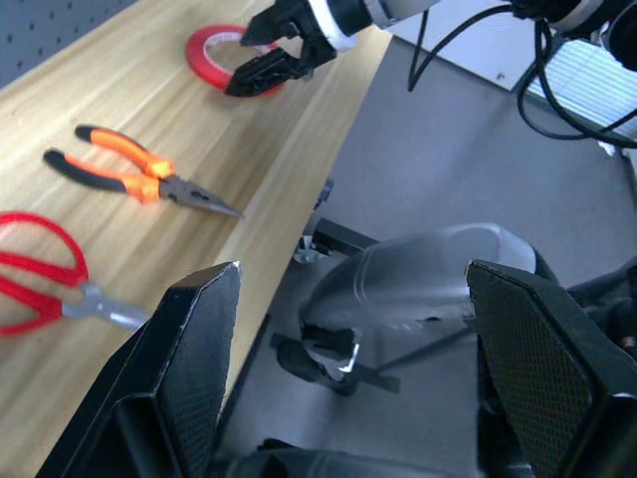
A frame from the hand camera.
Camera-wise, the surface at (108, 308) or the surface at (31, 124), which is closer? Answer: the surface at (108, 308)
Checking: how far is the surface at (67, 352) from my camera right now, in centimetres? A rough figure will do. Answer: around 25 centimeters
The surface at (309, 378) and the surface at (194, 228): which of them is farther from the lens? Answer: the surface at (309, 378)
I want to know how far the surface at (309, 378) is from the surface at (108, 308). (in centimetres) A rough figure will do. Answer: around 68 centimeters
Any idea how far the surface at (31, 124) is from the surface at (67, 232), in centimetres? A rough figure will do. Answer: around 12 centimeters
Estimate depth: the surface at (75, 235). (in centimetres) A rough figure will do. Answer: around 29 centimeters
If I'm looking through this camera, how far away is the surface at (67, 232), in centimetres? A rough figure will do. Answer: around 29 centimeters
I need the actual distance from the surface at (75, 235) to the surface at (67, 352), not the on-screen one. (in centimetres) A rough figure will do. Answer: around 9 centimeters
